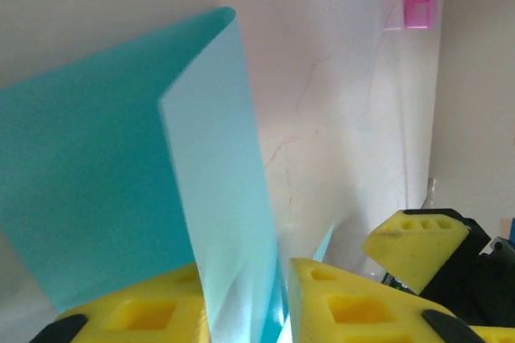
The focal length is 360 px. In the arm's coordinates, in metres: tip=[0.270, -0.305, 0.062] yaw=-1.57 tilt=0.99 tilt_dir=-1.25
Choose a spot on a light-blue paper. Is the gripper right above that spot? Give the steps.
Light-blue paper: pixel (114, 166)
Going straight down, the gripper lands at: (143, 236)
Gap right in the picture ~ -0.009 m
Gap up in the picture ~ 0.026 m
Picture right, in the arm's axes = (cos(yaw), sin(yaw)) = (cos(-1.57), sin(-1.57)) = (0.001, -1.000)
Picture up, in the arm's axes = (-sin(yaw), cos(yaw)) = (1.000, 0.001)
Move = gap right * picture right + gap up * picture up = -0.009 * (0.001, -1.000) + 0.026 * (1.000, 0.001) = (0.026, 0.009) m
New position = tip + move = (0.270, -0.305) + (0.026, 0.009) = (0.296, -0.296) m
Distance to move = sqrt(0.026**2 + 0.009**2) = 0.028 m
Lined up (within 0.02 m)? 0.028 >= 0.02, so no
